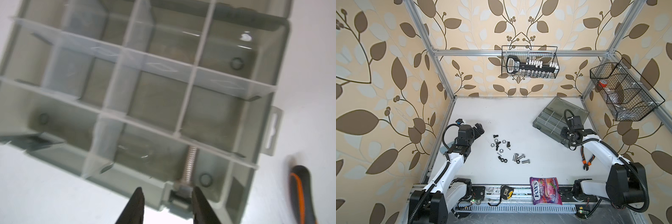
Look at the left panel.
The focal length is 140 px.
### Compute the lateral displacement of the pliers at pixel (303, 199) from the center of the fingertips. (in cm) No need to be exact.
right by 14 centimeters

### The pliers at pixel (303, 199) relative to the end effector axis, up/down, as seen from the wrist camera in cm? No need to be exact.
down by 5 centimeters

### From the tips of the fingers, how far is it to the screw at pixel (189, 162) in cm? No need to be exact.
about 7 centimeters

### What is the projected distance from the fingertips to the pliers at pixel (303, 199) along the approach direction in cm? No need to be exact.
about 3 centimeters

